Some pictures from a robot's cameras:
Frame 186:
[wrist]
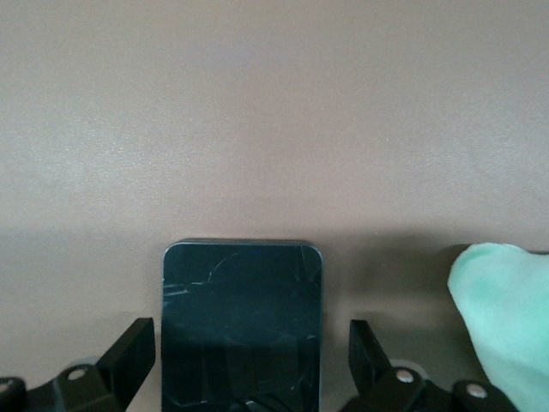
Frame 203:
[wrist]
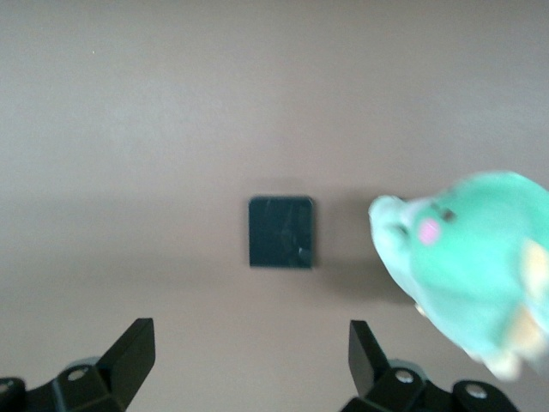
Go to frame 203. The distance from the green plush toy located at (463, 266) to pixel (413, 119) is 7.7 in.
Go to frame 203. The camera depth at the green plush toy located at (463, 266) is 8.1 in.
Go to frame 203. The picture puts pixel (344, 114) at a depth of 14.1 in.
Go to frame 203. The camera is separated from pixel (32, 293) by 17.2 in.
